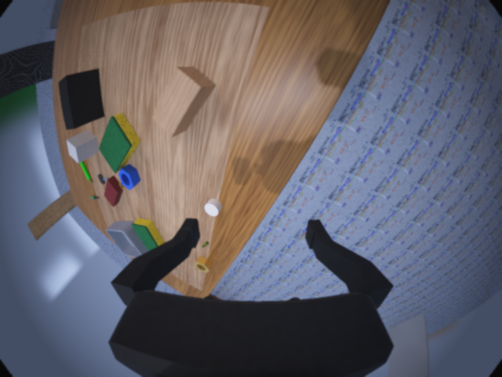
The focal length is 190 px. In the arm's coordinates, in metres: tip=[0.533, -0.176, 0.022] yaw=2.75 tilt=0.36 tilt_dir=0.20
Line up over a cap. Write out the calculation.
Cap: at (213, 207)
Where the gripper would land: (274, 181)
Offset right in the picture ≈ -0.078 m
Offset up in the picture ≈ -0.049 m
Picture right, in the arm's axes = (cos(yaw), sin(yaw)) = (cos(2.75), sin(2.75)) = (-0.924, 0.382)
Picture up, in the arm's axes = (-sin(yaw), cos(yaw)) = (-0.382, -0.924)
Move = offset right * picture right + offset up * picture up = -0.078 * (-0.924, 0.382) + (-0.049) * (-0.382, -0.924) = (0.091, 0.015) m
Goal = tip + move = (0.533, -0.176) + (0.091, 0.015) = (0.624, -0.161) m
Length of the move = sqrt(0.091^2 + 0.015^2) = 0.092 m
Lined up already (within 0.02 m)? 0.092 >= 0.02, so no
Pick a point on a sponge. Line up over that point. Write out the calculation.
Sponge: at (118, 142)
Where the gripper would land: (274, 181)
Offset right in the picture ≈ -0.236 m
Offset up in the picture ≈ 0.043 m
Picture right, in the arm's axes = (cos(yaw), sin(yaw)) = (cos(2.75), sin(2.75)) = (-0.924, 0.382)
Picture up, in the arm's axes = (-sin(yaw), cos(yaw)) = (-0.382, -0.924)
Move = offset right * picture right + offset up * picture up = -0.236 * (-0.924, 0.382) + 0.043 * (-0.382, -0.924) = (0.202, -0.130) m
Goal = tip + move = (0.533, -0.176) + (0.202, -0.130) = (0.735, -0.306) m
Length of the move = sqrt(0.202^2 + (-0.130)^2) = 0.240 m
Lined up already (within 0.02 m)? 0.240 >= 0.02, so no
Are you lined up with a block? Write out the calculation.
Block: at (182, 100)
Where the gripper would land: (274, 181)
Offset right in the picture ≈ -0.091 m
Offset up in the picture ≈ 0.095 m
Picture right, in the arm's axes = (cos(yaw), sin(yaw)) = (cos(2.75), sin(2.75)) = (-0.924, 0.382)
Picture up, in the arm's axes = (-sin(yaw), cos(yaw)) = (-0.382, -0.924)
Move = offset right * picture right + offset up * picture up = -0.091 * (-0.924, 0.382) + 0.095 * (-0.382, -0.924) = (0.048, -0.123) m
Goal = tip + move = (0.533, -0.176) + (0.048, -0.123) = (0.581, -0.299) m
Length of the move = sqrt(0.048^2 + (-0.123)^2) = 0.132 m
Lined up (within 0.02 m)? 0.132 >= 0.02, so no
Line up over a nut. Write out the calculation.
Nut: at (204, 262)
Where the gripper would land: (274, 181)
Offset right in the picture ≈ -0.123 m
Offset up in the picture ≈ -0.202 m
Picture right, in the arm's axes = (cos(yaw), sin(yaw)) = (cos(2.75), sin(2.75)) = (-0.924, 0.382)
Picture up, in the arm's axes = (-sin(yaw), cos(yaw)) = (-0.382, -0.924)
Move = offset right * picture right + offset up * picture up = -0.123 * (-0.924, 0.382) + (-0.202) * (-0.382, -0.924) = (0.191, 0.140) m
Goal = tip + move = (0.533, -0.176) + (0.191, 0.140) = (0.724, -0.036) m
Length of the move = sqrt(0.191^2 + 0.140^2) = 0.237 m
Lined up already (within 0.02 m)? 0.237 >= 0.02, so no
